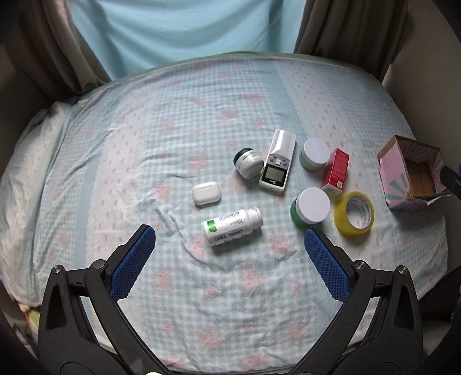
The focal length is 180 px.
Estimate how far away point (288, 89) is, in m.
0.51
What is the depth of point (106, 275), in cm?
6.2
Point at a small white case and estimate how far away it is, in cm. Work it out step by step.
Pixel: (205, 193)
Opposite edges: (192, 196), (220, 189)
Size in pixels = √((220 − 192)² + (196 − 189)²) = 29 px
Actual size ≈ 5.9 cm
Distance from the camera = focal length × actual size / size in pixels = 180 × 5.9 / 29 = 36.6 cm
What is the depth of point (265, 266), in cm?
30.8
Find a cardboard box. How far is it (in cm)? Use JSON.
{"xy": [332, 185], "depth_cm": 33.7}
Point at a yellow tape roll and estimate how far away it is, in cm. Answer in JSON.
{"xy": [354, 214], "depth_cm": 34.1}
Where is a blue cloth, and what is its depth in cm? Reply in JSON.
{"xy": [175, 31], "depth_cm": 66.1}
